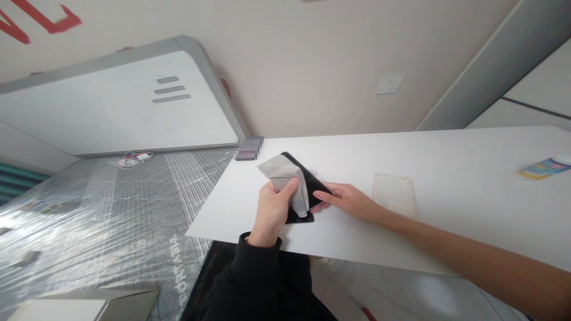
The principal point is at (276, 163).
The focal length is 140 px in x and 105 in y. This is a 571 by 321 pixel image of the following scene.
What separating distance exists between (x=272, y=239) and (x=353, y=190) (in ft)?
0.565

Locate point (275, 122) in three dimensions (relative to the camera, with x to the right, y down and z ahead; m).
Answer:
(-0.005, -0.299, 0.786)

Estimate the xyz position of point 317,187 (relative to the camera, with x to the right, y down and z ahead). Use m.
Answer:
(0.076, 0.062, 0.262)

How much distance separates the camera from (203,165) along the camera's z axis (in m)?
0.794

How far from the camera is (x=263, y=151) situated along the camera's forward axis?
0.555 meters

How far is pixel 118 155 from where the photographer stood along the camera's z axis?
1.073 metres

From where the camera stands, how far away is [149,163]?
3.031 ft

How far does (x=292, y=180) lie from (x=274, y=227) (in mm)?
104

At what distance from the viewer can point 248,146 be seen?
0.540 m

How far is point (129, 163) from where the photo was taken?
0.937 metres

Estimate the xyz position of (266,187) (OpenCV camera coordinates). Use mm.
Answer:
(-18, 60, 264)

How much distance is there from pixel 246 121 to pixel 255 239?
75.6 cm

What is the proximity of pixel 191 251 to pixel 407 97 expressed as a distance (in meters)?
1.227

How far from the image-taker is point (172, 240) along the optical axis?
483 millimetres

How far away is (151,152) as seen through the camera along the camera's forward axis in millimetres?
1028

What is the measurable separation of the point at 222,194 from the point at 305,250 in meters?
0.258

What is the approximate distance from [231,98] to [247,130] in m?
0.226

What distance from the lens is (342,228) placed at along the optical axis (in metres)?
0.268
